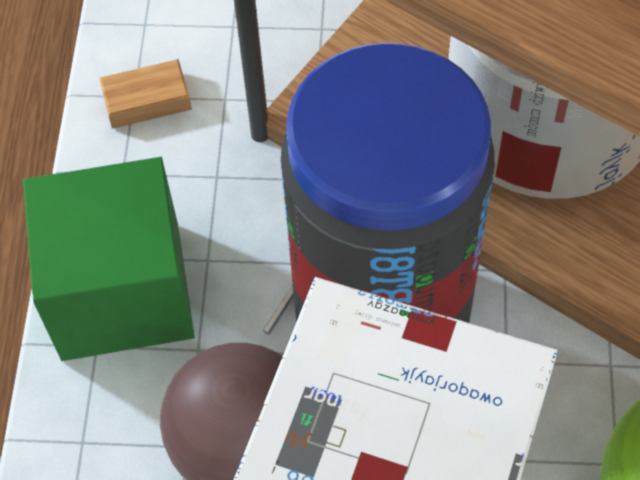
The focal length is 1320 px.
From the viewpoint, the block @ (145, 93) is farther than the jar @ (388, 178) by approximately 17.7 centimeters.
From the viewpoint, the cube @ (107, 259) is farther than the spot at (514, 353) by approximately 15.5 centimeters.
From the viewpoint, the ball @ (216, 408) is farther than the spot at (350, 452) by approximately 13.4 centimeters.
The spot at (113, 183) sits 50.5 centimeters from the camera.
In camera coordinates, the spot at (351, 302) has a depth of 34.2 centimeters.
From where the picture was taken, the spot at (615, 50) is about 41.5 centimeters away.
